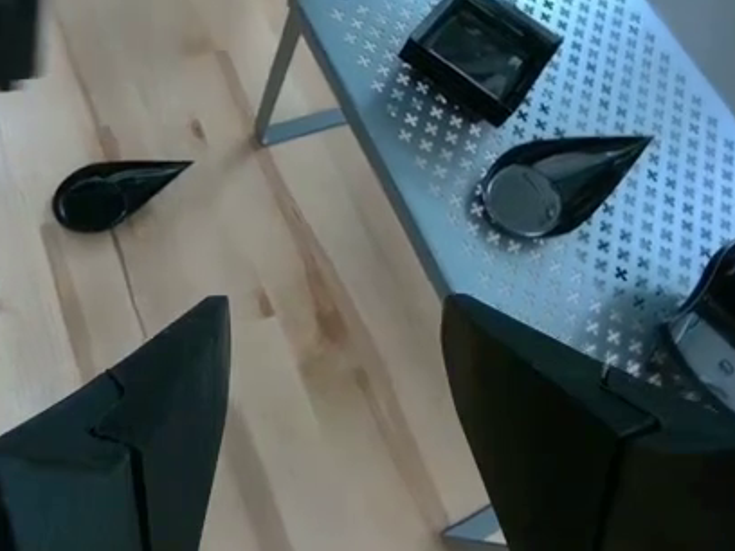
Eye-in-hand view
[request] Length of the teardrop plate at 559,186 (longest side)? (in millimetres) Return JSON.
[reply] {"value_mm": 71}
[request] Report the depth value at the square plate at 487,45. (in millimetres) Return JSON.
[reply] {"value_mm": 304}
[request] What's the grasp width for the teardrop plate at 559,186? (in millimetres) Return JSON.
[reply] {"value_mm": 48}
